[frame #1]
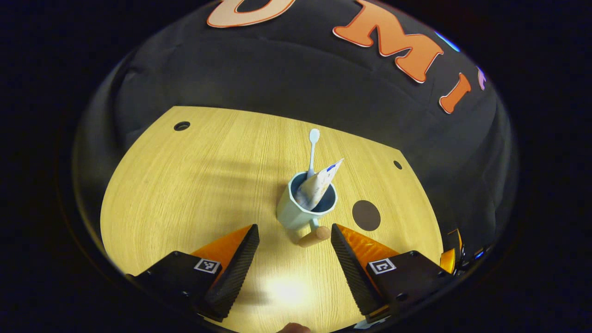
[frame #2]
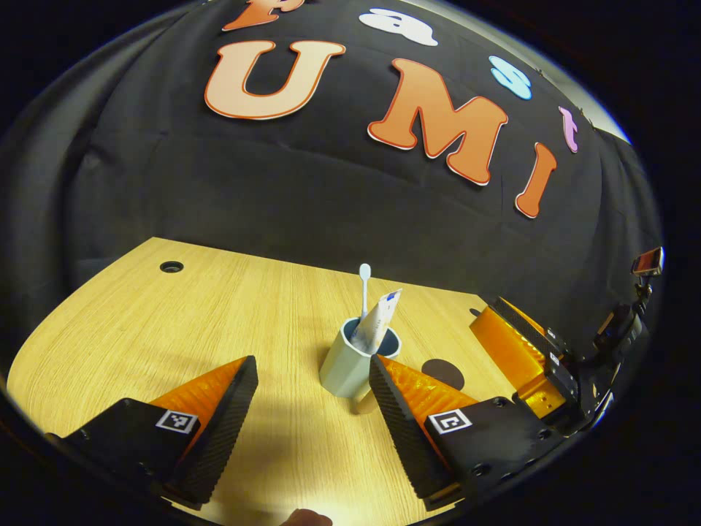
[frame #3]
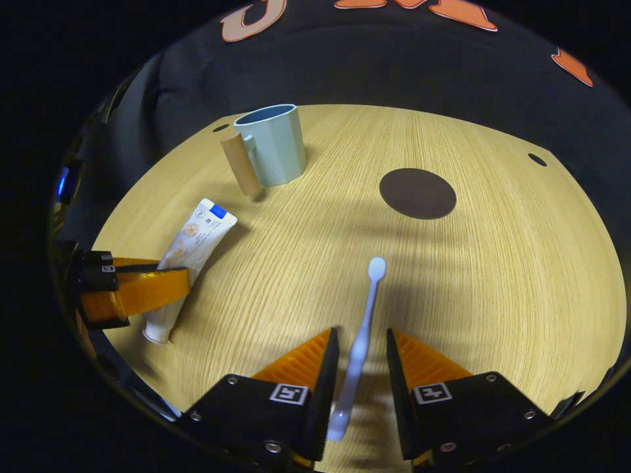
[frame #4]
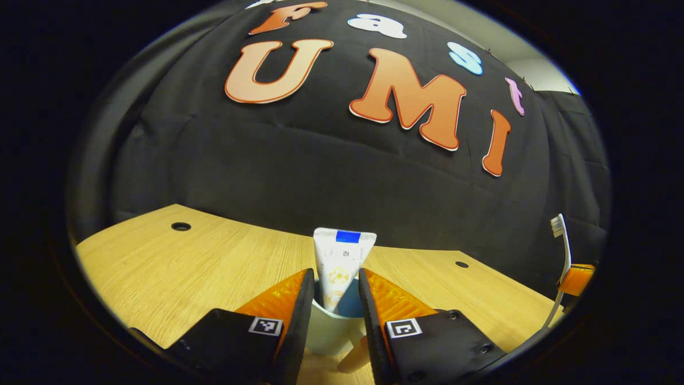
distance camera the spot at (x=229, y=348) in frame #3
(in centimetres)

14.5

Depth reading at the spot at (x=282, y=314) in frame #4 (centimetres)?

7.2

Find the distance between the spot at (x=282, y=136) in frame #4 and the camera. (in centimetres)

46.3

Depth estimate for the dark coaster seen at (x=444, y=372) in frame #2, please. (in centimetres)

37.8

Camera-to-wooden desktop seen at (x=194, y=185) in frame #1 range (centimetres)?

27.2

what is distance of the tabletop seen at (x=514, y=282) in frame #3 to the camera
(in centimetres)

12.5

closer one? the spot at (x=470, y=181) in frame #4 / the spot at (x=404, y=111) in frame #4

spot at (x=404, y=111) in frame #4

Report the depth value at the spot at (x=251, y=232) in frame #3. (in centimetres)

22.0

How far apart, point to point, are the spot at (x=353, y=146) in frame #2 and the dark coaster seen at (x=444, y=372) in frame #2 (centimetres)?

58.1

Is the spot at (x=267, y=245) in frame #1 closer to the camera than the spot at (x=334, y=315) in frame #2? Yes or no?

Yes

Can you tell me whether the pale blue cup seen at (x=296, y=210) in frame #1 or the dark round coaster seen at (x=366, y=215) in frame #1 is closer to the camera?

pale blue cup

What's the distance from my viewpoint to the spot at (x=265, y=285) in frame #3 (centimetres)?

17.7

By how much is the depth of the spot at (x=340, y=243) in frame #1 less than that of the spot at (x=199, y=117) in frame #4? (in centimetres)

29.1

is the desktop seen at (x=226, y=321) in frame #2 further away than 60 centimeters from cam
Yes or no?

No

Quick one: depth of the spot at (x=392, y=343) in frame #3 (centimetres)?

11.2

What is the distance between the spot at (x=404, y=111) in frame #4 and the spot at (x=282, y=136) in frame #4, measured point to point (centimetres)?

36.9

